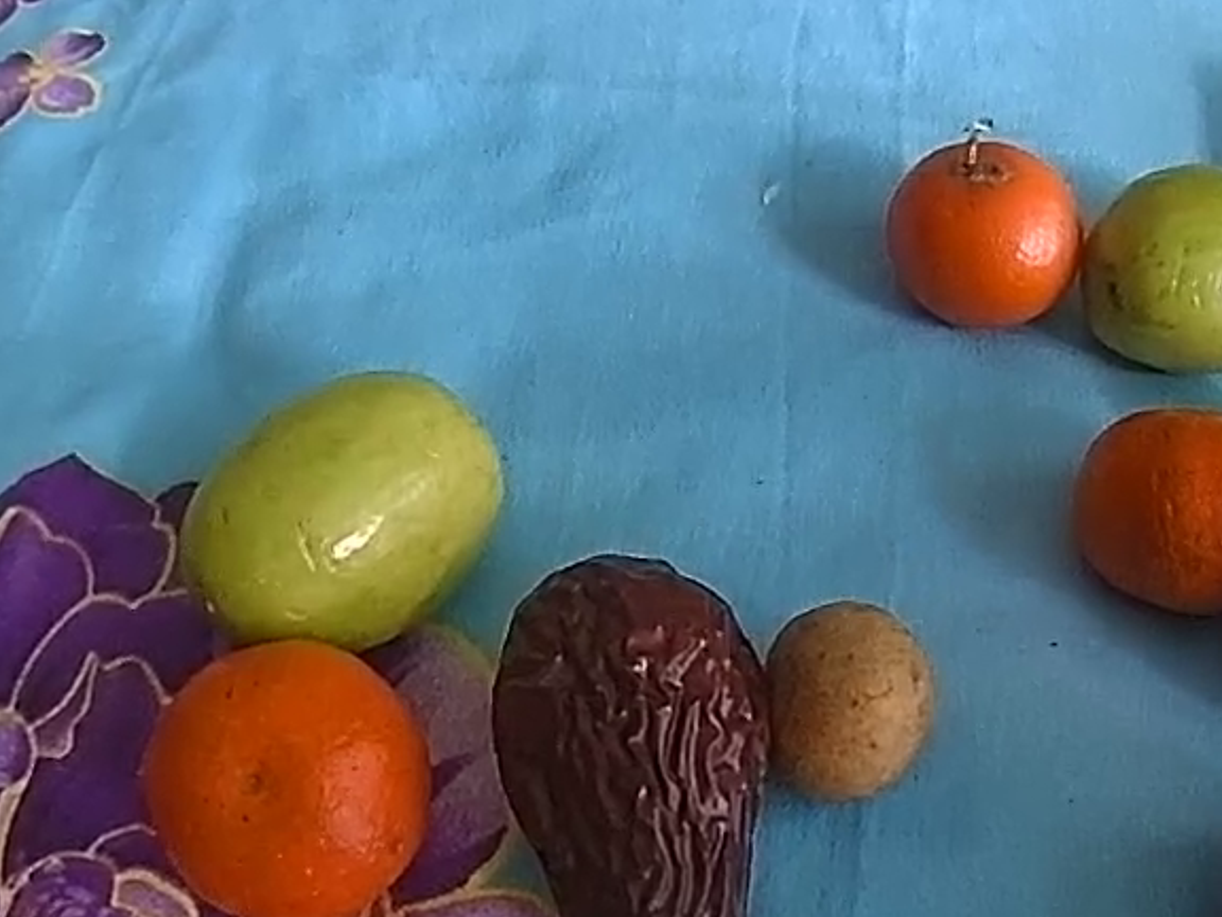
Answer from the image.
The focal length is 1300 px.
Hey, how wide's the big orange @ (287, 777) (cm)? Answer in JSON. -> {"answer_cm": 3.7}
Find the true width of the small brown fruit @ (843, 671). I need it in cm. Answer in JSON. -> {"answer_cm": 2.1}
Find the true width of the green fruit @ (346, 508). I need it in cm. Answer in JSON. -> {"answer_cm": 4.7}
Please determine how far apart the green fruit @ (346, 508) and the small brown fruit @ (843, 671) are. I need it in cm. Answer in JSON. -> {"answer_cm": 7.1}
